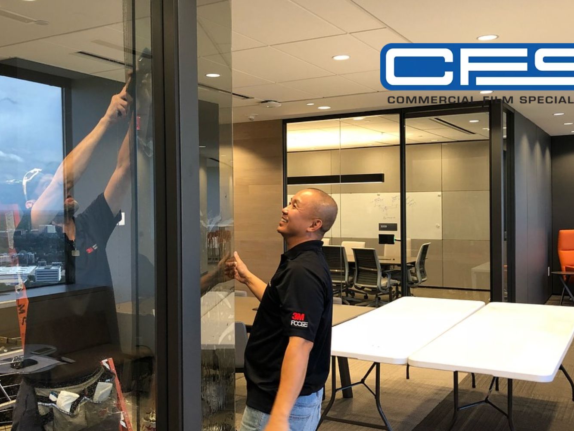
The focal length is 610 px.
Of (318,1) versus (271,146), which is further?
(271,146)

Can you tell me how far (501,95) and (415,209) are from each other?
1.80 meters

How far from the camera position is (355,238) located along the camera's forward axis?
27.7 ft

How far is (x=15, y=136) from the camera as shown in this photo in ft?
3.97

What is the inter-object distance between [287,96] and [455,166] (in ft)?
7.67

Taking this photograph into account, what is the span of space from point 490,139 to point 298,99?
92.9 inches

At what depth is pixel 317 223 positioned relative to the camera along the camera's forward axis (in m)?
2.32

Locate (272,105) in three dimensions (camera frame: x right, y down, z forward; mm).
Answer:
(-183, -1364, 7530)

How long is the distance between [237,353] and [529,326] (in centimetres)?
195

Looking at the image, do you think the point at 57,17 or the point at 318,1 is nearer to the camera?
the point at 57,17

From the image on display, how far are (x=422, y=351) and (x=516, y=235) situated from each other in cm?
501

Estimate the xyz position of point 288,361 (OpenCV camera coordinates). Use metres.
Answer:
(0.00, 0.49, 2.04)

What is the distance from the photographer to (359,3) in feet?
12.3

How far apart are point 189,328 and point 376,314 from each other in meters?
3.08

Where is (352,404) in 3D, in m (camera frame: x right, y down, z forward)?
(0.51, 1.47, 4.75)

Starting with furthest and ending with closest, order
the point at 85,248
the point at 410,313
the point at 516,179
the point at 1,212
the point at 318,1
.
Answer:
the point at 516,179 → the point at 410,313 → the point at 318,1 → the point at 85,248 → the point at 1,212

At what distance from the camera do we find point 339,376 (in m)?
5.28

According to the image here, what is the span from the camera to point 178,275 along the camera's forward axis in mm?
1601

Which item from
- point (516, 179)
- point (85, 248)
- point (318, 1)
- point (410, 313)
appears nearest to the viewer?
point (85, 248)

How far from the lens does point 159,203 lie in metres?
1.62

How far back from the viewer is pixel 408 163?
805 centimetres

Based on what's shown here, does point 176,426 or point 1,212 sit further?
point 176,426

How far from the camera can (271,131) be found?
8.89m
